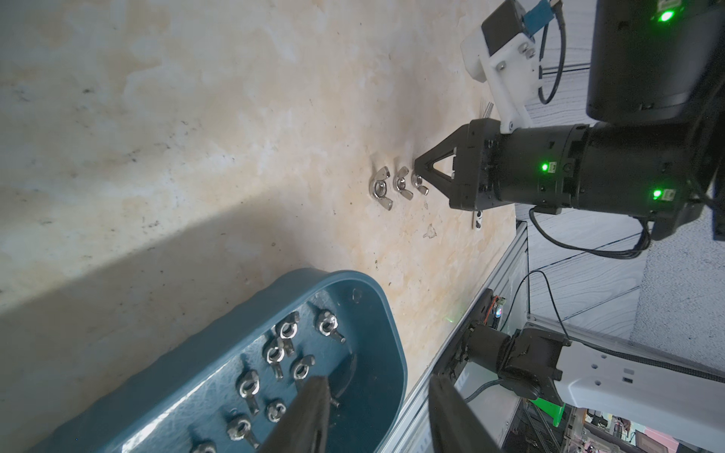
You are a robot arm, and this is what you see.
Operator: Can you see the box?
Robot: yes
Operator: distance from the table at (332, 144) to the spot at pixel (185, 340)? A rough figure will do.
Robot: 17cm
Operator: Guess how far the spot at pixel (389, 389) is from the lens. A rough figure will do.
Robot: 23cm
Operator: As seen in the photo, which lies farther from the camera: the spot at pixel (378, 55) or the spot at pixel (182, 345)?
Robot: the spot at pixel (378, 55)
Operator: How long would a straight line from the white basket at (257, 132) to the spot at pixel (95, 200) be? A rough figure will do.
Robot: I can't find the white basket in this picture.
